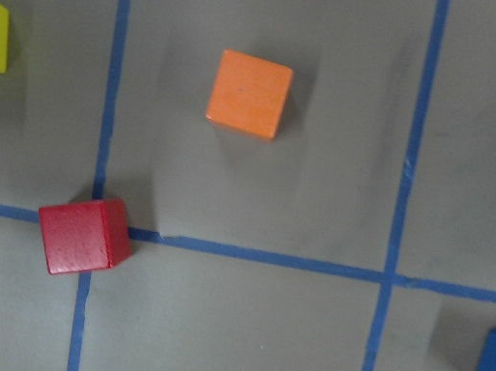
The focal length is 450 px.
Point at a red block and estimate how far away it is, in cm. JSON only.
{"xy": [84, 234], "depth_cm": 32.2}
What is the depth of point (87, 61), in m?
0.355
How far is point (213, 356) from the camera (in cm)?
38.2
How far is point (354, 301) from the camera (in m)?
0.373
